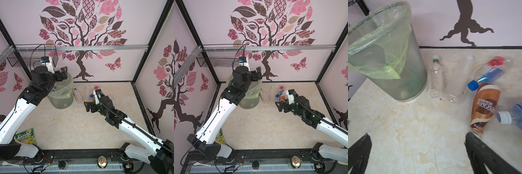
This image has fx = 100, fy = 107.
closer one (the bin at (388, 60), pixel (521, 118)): The bin at (388, 60)
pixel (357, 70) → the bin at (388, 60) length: 85 millimetres
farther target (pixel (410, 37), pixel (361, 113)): Pixel (361, 113)
